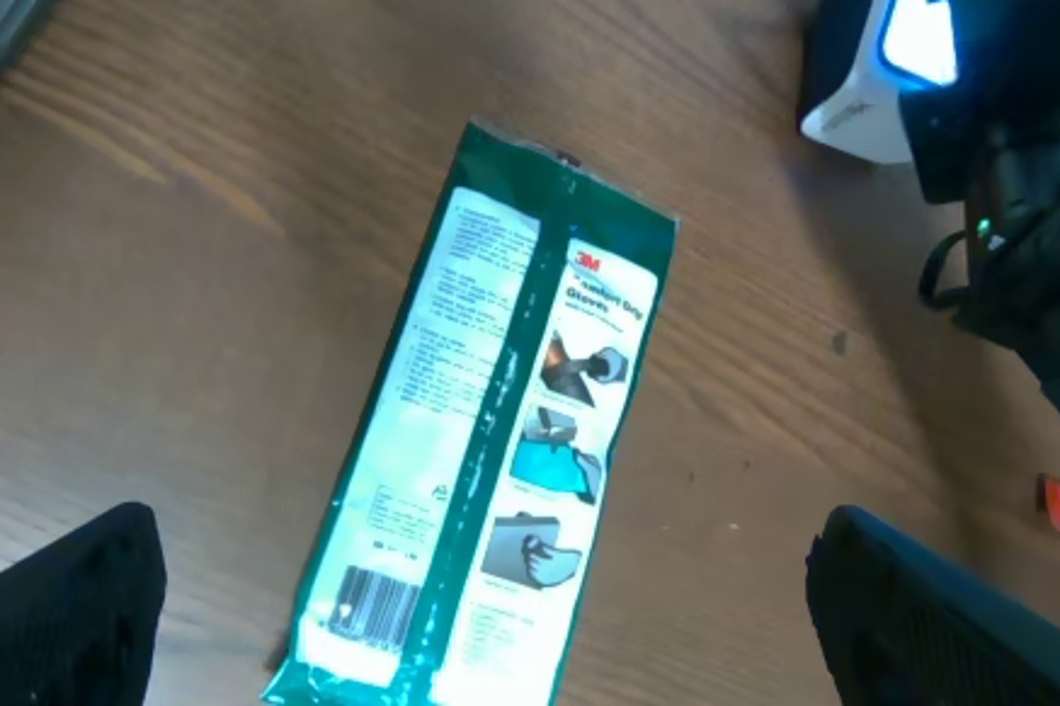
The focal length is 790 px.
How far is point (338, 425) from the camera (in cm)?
38.5
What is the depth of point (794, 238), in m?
0.50
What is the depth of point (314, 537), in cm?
37.0
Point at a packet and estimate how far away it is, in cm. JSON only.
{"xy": [445, 573], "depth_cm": 37.3}
